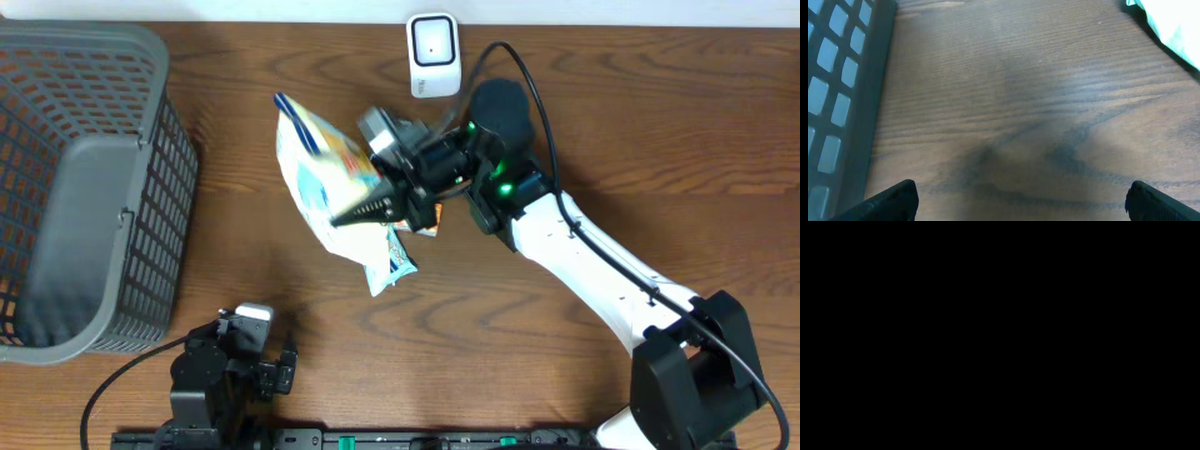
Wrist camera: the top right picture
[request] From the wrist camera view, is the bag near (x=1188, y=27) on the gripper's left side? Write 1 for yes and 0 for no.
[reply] 0
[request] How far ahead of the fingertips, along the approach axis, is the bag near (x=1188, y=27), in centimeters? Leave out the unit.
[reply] 12.4
